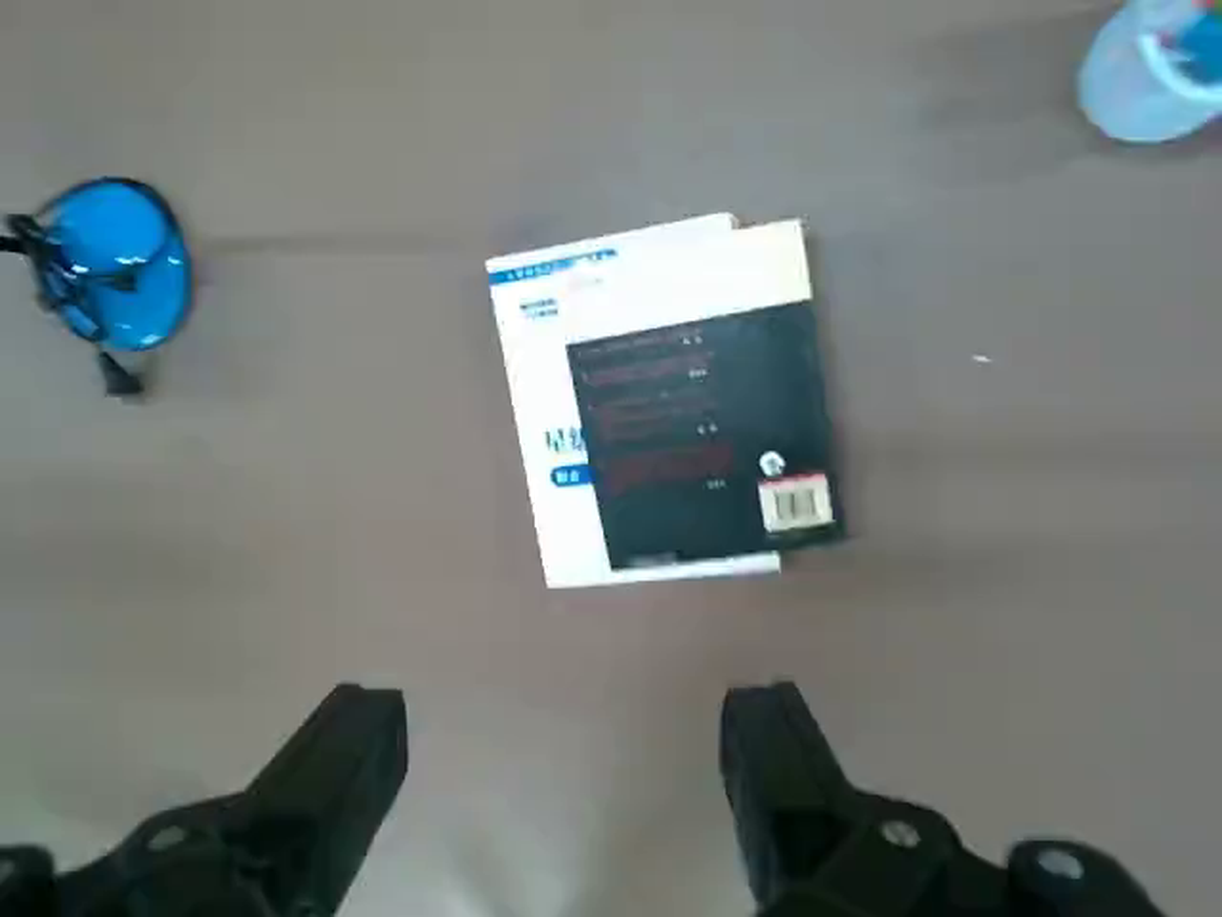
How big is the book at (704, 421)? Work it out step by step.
Actual span ≈ 20.3 cm
Edge pixels: (679, 251), (725, 557)
Span in pixels = √((725 - 679)² + (557 - 251)²) = 309 px
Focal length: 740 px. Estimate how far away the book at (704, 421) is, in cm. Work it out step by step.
Distance from the camera = focal length × actual span / span in pixels = 740 × 20.3 / 309 = 48.6 cm
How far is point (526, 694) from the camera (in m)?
0.62
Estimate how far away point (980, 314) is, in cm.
48.6
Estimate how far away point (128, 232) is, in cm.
60.3
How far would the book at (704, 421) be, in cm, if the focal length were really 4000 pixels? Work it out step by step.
Distance from the camera = focal length × actual span / span in pixels = 4000 × 20.3 / 309 = 262.8 cm
